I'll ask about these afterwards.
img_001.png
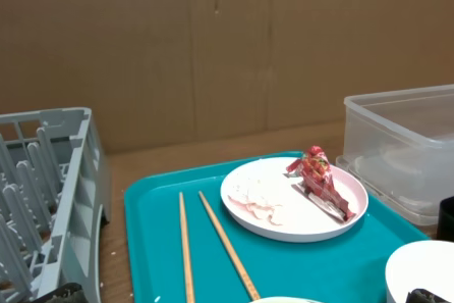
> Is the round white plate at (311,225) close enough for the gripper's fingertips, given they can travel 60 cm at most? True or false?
true
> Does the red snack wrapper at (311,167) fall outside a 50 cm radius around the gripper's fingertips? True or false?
false
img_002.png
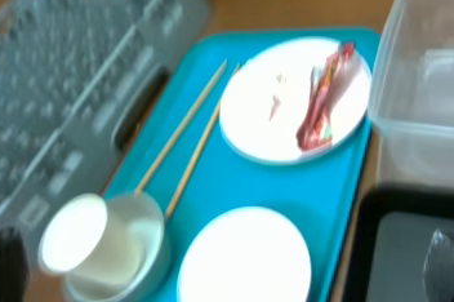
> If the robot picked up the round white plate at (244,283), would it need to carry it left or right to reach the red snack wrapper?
right
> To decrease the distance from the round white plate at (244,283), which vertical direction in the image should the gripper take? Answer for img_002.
down
